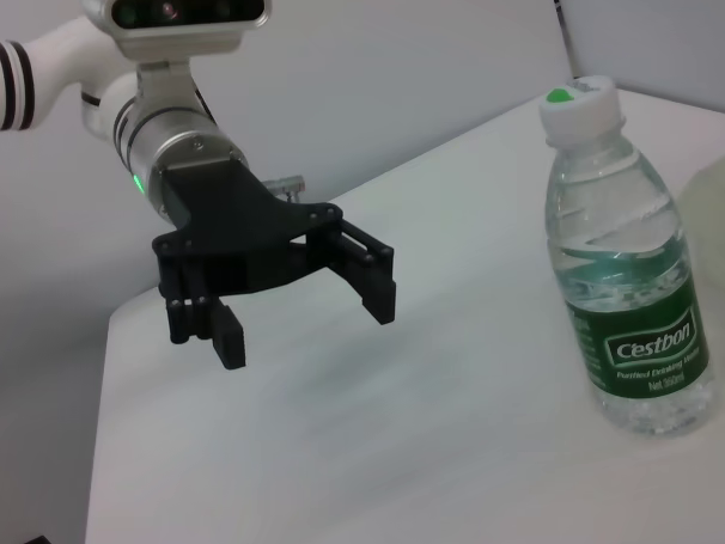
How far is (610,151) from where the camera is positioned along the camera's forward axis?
1.009ft

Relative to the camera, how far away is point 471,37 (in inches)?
31.93

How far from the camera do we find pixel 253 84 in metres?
0.785

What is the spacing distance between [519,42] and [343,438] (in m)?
0.552

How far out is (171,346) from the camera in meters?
0.671

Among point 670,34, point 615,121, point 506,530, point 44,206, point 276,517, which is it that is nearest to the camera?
point 615,121

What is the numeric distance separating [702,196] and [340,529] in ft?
0.933

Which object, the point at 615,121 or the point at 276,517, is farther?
the point at 276,517

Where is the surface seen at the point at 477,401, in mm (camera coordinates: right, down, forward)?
(70, 79, 441)

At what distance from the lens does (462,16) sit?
798 millimetres

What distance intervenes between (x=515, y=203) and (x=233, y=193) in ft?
1.192

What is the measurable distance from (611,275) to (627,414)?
9.0cm

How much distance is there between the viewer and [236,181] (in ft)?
1.154

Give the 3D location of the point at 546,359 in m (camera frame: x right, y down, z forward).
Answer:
(0.114, 0.054, 0.450)

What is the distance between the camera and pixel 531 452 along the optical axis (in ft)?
1.275

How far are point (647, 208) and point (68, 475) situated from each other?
766mm

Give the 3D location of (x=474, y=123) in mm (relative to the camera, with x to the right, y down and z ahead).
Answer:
(133, -177, 861)

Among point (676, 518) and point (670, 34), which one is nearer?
point (676, 518)

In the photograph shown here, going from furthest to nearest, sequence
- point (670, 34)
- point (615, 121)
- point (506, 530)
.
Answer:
point (670, 34) > point (506, 530) > point (615, 121)

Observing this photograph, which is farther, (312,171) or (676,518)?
(312,171)

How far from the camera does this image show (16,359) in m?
0.790

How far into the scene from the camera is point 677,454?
1.152 feet

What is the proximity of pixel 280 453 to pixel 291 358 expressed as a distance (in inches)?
4.29
